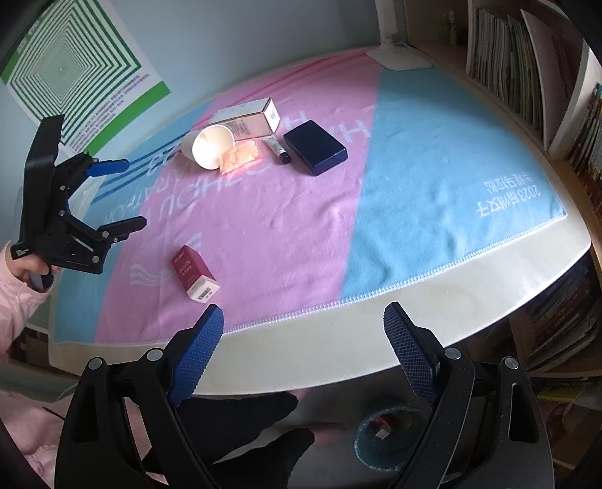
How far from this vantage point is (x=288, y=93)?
1.276 ft

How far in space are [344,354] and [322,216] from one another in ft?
0.47

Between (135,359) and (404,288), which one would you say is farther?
(135,359)

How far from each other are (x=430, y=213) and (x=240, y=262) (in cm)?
21.5

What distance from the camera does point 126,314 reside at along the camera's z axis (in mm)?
278

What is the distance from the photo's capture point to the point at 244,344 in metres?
0.22

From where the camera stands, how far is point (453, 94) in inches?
11.19

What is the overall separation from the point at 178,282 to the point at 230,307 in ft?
0.30

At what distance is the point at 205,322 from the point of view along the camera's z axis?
94 millimetres

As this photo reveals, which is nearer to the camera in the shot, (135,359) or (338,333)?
(338,333)

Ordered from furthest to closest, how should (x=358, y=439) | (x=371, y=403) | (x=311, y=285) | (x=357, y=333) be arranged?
1. (x=371, y=403)
2. (x=358, y=439)
3. (x=311, y=285)
4. (x=357, y=333)

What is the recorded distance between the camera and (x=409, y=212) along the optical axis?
224 mm

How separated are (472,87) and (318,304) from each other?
49.1cm

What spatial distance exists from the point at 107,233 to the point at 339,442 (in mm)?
1011

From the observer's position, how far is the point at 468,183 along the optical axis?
0.22 metres

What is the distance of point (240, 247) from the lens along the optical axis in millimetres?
265

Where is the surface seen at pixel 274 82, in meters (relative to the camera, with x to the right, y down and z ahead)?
(-0.059, -0.364, 0.431)

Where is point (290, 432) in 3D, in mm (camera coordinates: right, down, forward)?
(-42, 712, 672)

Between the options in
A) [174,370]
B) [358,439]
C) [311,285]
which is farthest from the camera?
[358,439]

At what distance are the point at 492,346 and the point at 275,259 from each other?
96.8 cm

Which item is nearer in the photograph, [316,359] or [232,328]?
[316,359]

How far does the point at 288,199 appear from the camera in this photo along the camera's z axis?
0.27 metres

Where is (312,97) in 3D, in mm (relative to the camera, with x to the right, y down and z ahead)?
(20, -266, 361)
